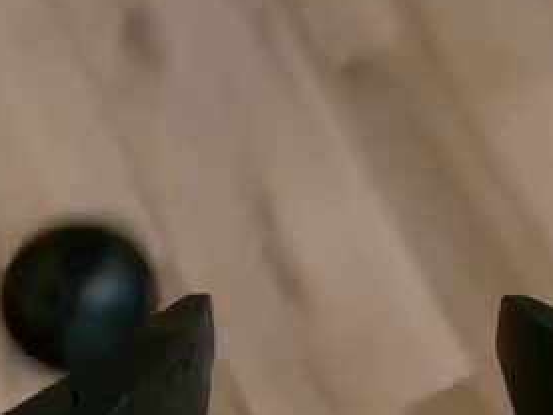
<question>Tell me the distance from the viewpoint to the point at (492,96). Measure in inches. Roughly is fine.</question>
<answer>12 inches.</answer>
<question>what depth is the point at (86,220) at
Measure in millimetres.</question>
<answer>301 millimetres.</answer>
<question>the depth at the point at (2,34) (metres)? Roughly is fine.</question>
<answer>0.33 metres.</answer>
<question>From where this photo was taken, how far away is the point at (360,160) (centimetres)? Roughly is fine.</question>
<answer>29 centimetres.</answer>
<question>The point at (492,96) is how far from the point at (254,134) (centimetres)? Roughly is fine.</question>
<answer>11 centimetres.</answer>
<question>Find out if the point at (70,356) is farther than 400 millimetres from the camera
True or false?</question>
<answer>False.</answer>
